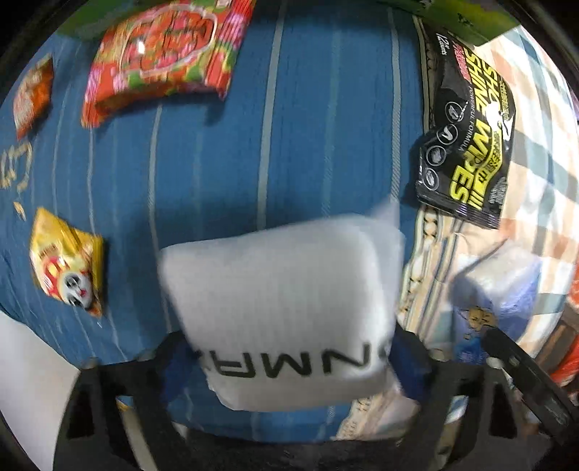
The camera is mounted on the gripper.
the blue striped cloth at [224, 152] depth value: 7.9 centimeters.
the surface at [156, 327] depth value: 10.6 centimeters.
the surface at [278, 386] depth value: 7.7 centimeters.
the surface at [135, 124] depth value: 7.5 centimeters.
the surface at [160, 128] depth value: 7.6 centimeters.
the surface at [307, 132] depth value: 7.6 centimeters.
